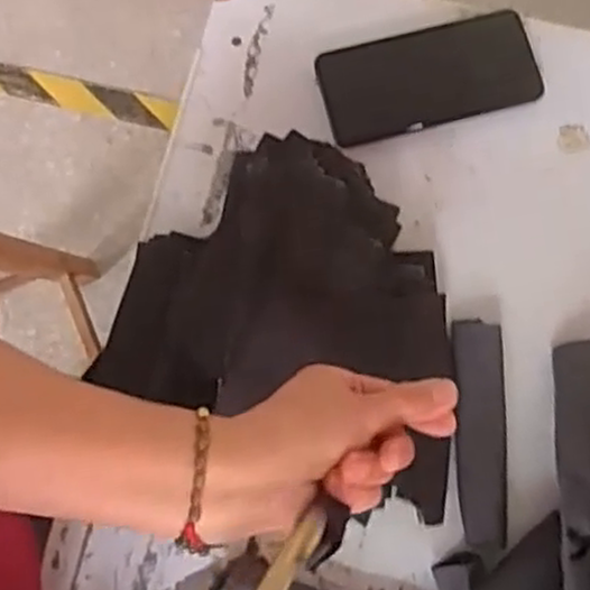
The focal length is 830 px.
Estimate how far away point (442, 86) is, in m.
0.631
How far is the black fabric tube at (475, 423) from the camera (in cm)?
57.8
